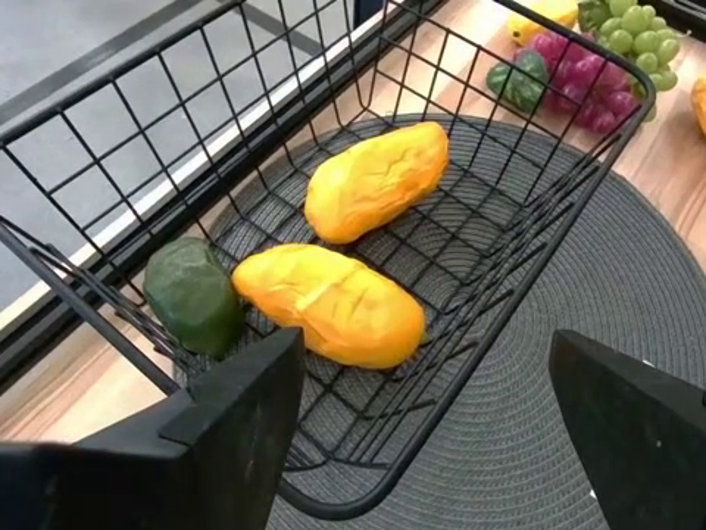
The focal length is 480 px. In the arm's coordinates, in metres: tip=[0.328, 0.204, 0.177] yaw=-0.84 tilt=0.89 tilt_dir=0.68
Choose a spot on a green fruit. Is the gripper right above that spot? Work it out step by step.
Green fruit: pixel (190, 293)
Going straight down, the gripper lands at: (410, 420)
Error right in the image ≈ -0.116 m
Error up in the image ≈ 0.085 m
Image right, in the arm's axes = (cos(yaw), sin(yaw)) = (cos(-0.84), sin(-0.84)) = (0.667, -0.745)
Image up, in the arm's axes = (-sin(yaw), cos(yaw)) = (0.745, 0.667)
Move = error right × image right + error up × image up = -0.116 × (0.667, -0.745) + 0.085 × (0.745, 0.667) = (-0.014, 0.143) m
New position = tip + move = (0.328, 0.204) + (-0.014, 0.143) = (0.314, 0.347) m
Length of the move = √((-0.014)² + 0.143²) = 0.144 m
Lined up (within 0.02 m)? 0.144 ≥ 0.02, so no
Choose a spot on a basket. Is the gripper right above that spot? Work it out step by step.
Basket: pixel (340, 68)
Going straight down, the gripper lands at: (410, 420)
Error right in the image ≈ -0.047 m
Error up in the image ≈ 0.318 m
Image right, in the arm's axes = (cos(yaw), sin(yaw)) = (cos(-0.84), sin(-0.84)) = (0.667, -0.745)
Image up, in the arm's axes = (-sin(yaw), cos(yaw)) = (0.745, 0.667)
Move = error right × image right + error up × image up = -0.047 × (0.667, -0.745) + 0.318 × (0.745, 0.667) = (0.206, 0.247) m
New position = tip + move = (0.328, 0.204) + (0.206, 0.247) = (0.534, 0.451) m
Length of the move = √(0.206² + 0.247²) = 0.322 m
Lined up (within 0.02 m)? 0.322 ≥ 0.02, so no
